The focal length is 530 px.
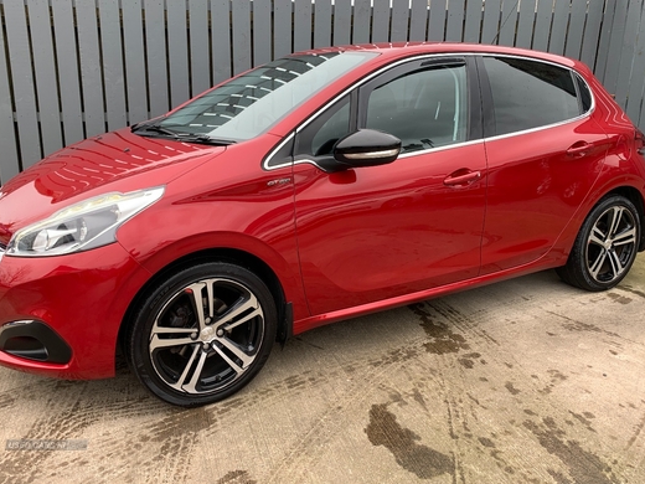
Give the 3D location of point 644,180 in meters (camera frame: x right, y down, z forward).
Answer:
(2.25, -0.43, 3.74)

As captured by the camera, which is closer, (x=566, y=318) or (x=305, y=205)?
(x=305, y=205)

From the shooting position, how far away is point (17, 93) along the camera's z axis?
171 inches

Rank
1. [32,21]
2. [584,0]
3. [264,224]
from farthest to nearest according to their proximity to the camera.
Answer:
1. [584,0]
2. [32,21]
3. [264,224]

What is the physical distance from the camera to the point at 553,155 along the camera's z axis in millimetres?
3170

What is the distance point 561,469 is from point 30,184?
8.73 ft

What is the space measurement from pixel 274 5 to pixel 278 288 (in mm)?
3149

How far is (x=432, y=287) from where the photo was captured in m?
3.00

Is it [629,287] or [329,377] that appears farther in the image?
[629,287]

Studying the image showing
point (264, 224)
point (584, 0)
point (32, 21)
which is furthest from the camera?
point (584, 0)

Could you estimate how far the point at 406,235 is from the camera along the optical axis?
9.01 feet

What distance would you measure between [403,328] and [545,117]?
5.08 ft

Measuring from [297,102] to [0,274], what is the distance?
150 cm

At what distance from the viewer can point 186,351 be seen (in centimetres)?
241

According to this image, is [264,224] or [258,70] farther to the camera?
[258,70]

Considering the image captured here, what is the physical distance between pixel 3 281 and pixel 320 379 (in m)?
1.52

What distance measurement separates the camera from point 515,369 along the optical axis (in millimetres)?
2841

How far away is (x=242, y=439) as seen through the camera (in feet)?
7.41

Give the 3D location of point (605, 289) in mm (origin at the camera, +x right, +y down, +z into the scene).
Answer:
(2058, 345, 3897)

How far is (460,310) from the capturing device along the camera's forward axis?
11.5ft

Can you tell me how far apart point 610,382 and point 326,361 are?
4.76 ft

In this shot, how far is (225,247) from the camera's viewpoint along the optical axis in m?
2.28

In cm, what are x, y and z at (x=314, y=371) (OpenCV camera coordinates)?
(-4, 68, 278)
